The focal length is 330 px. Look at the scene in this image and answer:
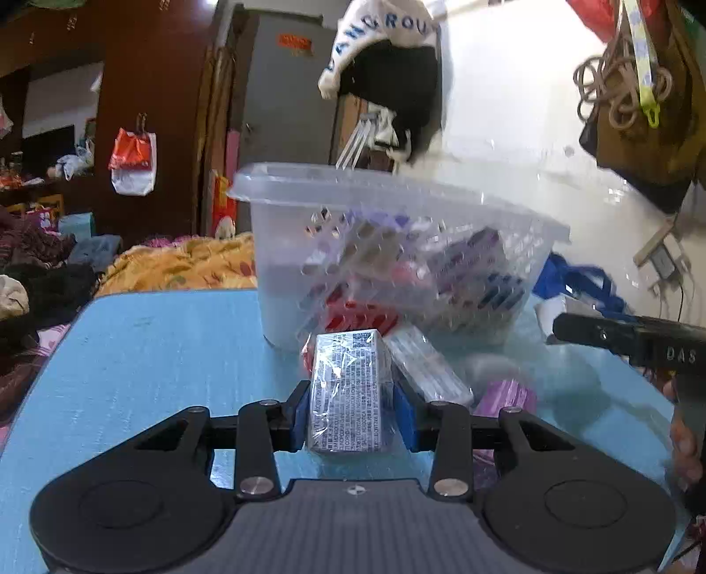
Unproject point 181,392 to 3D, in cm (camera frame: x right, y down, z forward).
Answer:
(-11.3, 5.2, 19.1)

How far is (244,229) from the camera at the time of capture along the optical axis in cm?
249.8

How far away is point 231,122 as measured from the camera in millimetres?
2146

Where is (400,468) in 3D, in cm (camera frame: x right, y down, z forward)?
(2.6, 8.5, 16.5)

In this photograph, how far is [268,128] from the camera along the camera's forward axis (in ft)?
7.300

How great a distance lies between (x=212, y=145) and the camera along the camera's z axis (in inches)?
83.51

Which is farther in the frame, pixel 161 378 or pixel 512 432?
pixel 161 378

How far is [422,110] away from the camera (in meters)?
1.156

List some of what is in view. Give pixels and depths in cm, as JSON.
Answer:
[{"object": "wrapped box", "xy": [349, 393], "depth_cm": 13.0}, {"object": "basket", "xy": [397, 194], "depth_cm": 18.9}]

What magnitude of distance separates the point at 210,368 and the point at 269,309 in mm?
61

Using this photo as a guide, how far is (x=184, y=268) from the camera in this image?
3.181 ft

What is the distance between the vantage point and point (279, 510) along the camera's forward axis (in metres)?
0.054

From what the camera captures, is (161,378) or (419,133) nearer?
(161,378)

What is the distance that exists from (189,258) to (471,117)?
1135 mm

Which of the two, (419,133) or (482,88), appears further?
(419,133)

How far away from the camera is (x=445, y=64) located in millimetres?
1070

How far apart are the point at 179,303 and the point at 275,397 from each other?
161 mm

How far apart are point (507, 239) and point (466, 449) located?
203 mm
